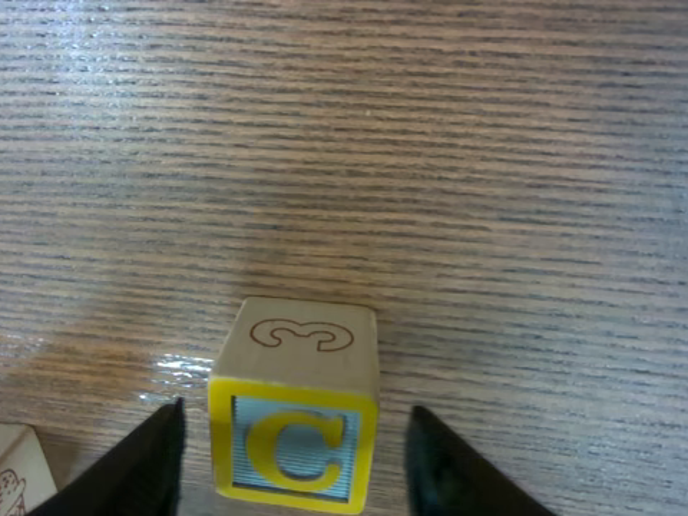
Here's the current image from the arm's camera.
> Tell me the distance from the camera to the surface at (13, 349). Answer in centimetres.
11.4
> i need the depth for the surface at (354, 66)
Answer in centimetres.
8.6
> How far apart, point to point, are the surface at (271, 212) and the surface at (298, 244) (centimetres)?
0.9
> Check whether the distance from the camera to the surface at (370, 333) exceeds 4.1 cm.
yes
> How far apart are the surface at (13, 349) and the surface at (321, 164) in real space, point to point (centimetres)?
9.6
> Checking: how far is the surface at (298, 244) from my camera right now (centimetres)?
10.0
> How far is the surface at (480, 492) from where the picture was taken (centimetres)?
6.3
